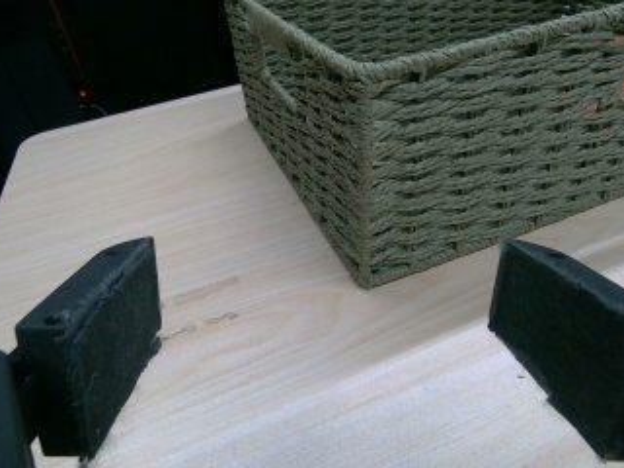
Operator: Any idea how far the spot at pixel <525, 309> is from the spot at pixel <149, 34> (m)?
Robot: 1.27 m
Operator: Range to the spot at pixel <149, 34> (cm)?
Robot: 112 cm
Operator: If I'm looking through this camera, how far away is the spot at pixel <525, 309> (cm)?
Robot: 9 cm
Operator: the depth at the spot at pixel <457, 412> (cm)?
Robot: 18 cm
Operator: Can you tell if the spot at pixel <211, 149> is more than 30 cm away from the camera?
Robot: yes
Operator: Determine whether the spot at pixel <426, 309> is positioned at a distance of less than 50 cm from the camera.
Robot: yes
